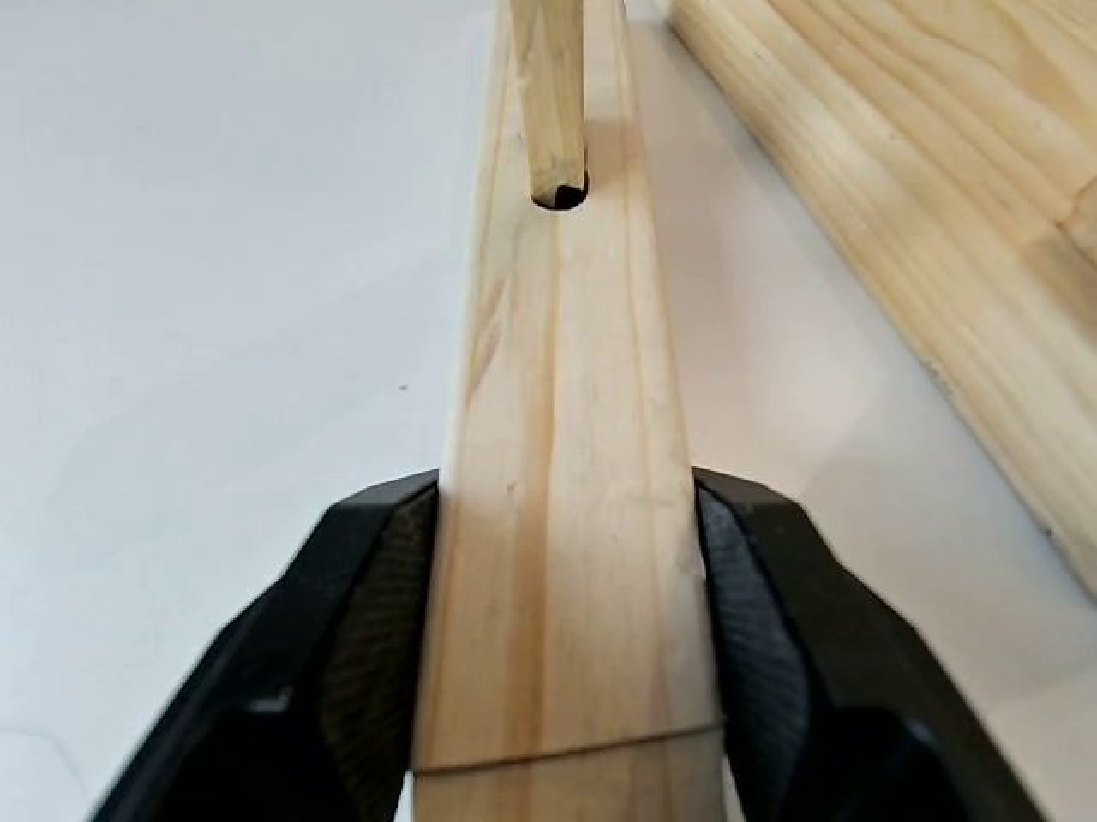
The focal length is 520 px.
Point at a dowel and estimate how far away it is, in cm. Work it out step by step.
Pixel: (554, 84)
Edge pixels: (521, 106), (583, 104)
Size in the image = sqrt((583 - 521)^2 + (106 - 104)^2) = 62 px
Physical size: about 1.2 cm
Depth = focal length * physical size / size in the image = 520 * 1.2 / 62 = 10.1 cm
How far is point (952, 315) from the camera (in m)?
0.110
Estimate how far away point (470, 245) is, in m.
0.106
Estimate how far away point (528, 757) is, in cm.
6.4
